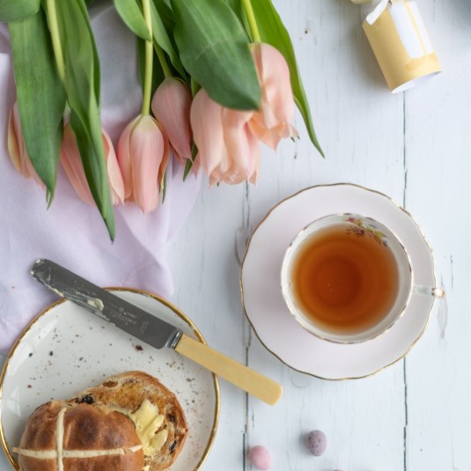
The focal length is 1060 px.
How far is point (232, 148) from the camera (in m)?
0.65
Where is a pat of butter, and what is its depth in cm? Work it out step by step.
Position in the image: (150, 427)
Edges: (143, 401), (155, 453)
Size in pixels = sqrt((155 - 143)^2 + (453 - 401)^2) = 53 px
Actual size ≈ 4.0 cm
Distance = focal length * actual size / size in pixels = 1060 * 4.0 / 53 = 80.0 cm
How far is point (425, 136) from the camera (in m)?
0.80
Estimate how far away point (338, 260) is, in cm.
77.7
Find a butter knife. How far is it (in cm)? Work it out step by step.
Position in the image: (150, 329)
Edges: (33, 268), (279, 396)
Size in pixels = sqrt((279 - 33)^2 + (396 - 268)^2) = 277 px
Actual size ≈ 20.2 cm
Distance = focal length * actual size / size in pixels = 1060 * 20.2 / 277 = 77.3 cm
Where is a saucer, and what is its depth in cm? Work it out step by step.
Position in the image: (277, 311)
Edges: (307, 189), (353, 378)
Size in pixels = sqrt((353 - 307)^2 + (378 - 189)^2) = 195 px
Actual size ≈ 14.1 cm
Distance = focal length * actual size / size in pixels = 1060 * 14.1 / 195 = 76.6 cm
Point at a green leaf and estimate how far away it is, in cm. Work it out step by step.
Position in the image: (38, 95)
Edges: (29, 18), (50, 201)
Size in pixels = sqrt((50 - 29)^2 + (201 - 18)^2) = 184 px
Actual size ≈ 11.8 cm
Distance = focal length * actual size / size in pixels = 1060 * 11.8 / 184 = 68.0 cm
